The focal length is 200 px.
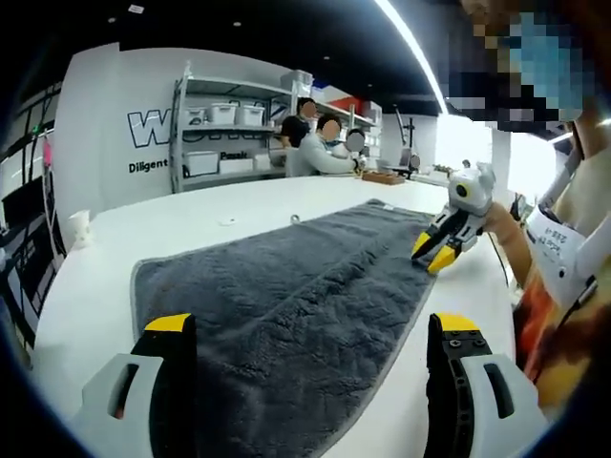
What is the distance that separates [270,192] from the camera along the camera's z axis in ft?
2.71

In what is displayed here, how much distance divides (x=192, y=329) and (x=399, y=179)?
157.4 centimetres

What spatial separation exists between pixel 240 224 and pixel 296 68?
152.42 inches

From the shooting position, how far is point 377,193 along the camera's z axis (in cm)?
93.8

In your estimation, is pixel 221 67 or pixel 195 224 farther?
pixel 221 67

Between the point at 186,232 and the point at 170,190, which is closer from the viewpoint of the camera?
the point at 186,232

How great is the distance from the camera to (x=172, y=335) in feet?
0.23

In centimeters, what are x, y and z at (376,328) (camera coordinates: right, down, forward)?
(6.7, 10.0, 17.7)

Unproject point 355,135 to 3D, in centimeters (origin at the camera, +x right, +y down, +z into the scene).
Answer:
(55.0, -110.0, 218.9)

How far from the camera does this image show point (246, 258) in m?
0.30

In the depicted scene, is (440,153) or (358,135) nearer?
(358,135)

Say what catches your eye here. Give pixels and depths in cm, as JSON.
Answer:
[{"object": "white counter", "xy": [172, 223], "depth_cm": 44.0}]

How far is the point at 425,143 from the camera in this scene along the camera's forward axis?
487.1 centimetres

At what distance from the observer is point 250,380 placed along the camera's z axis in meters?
0.12

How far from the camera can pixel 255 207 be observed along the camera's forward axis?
592 millimetres

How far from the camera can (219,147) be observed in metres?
2.47

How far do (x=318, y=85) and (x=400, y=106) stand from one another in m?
2.90

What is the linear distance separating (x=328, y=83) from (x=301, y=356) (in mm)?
4961
